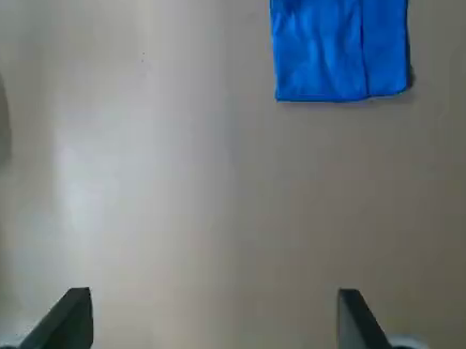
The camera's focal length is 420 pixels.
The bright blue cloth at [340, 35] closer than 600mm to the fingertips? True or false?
True
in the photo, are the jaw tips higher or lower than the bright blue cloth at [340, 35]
Lower
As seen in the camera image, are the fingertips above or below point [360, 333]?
Above
